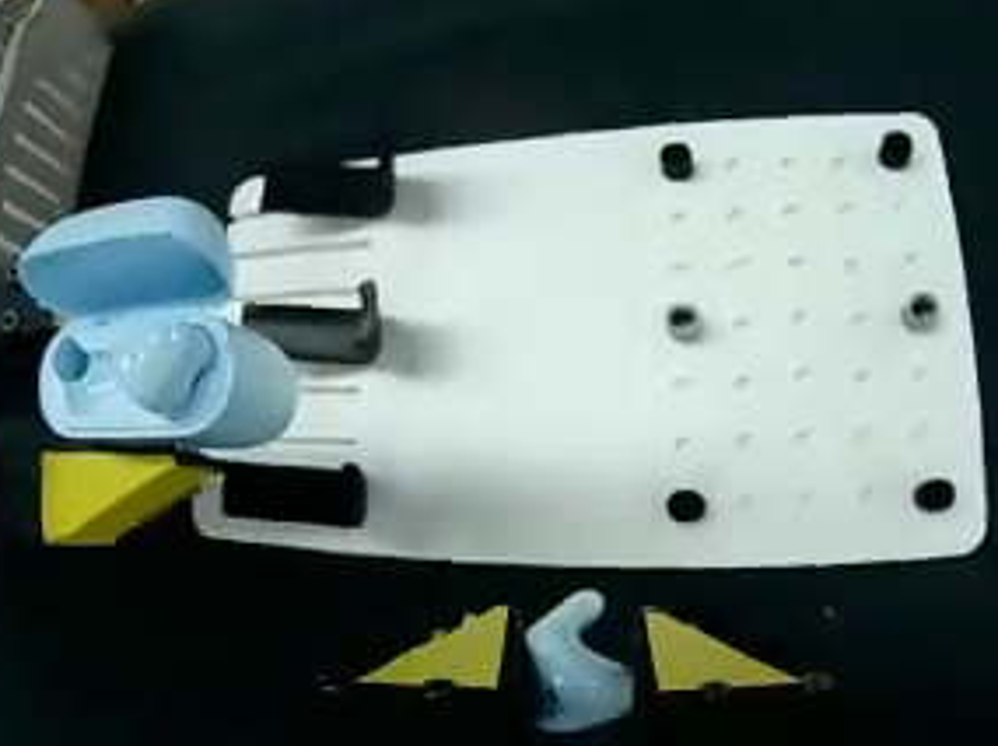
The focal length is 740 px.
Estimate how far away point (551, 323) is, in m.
0.26
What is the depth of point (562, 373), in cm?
25.5
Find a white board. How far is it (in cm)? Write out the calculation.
Pixel: (530, 422)
Edges: (574, 138), (594, 565)
Span in the image = √((594 − 574)² + (565 − 138)²) = 427 px
True span ≈ 15.7 cm
Depth = focal length × true span / span in the image = 740 × 15.7 / 427 = 27.2 cm
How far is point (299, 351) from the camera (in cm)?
25.8
